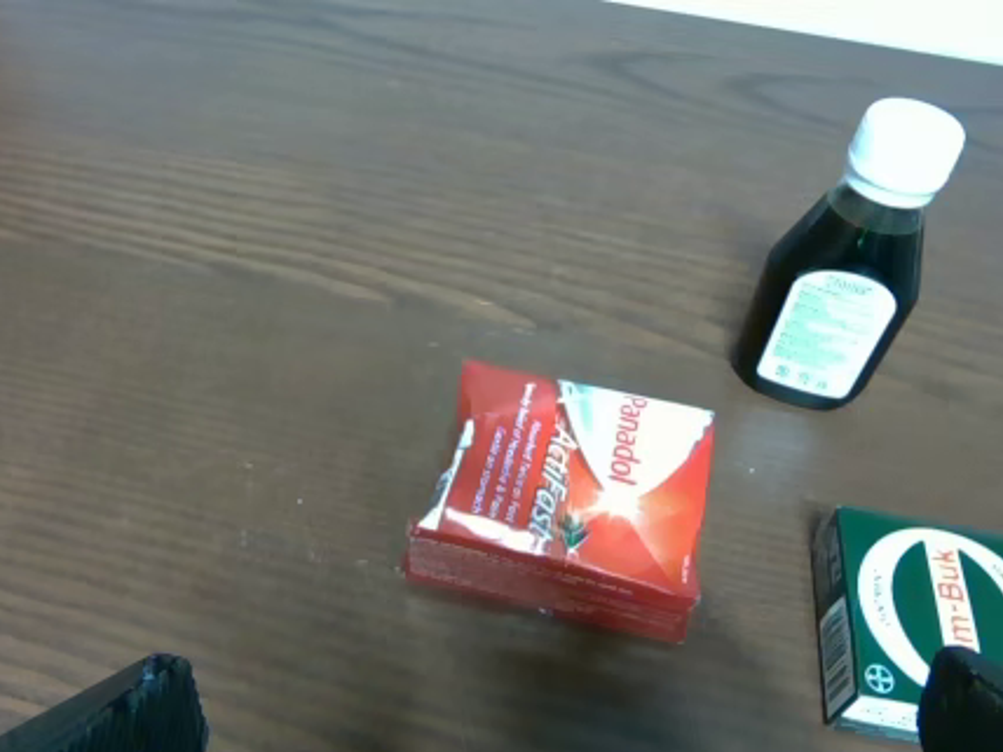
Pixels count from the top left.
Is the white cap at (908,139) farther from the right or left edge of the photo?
left
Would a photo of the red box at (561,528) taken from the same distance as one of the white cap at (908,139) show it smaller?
no
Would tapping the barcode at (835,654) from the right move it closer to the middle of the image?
yes
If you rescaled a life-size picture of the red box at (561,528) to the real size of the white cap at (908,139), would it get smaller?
yes
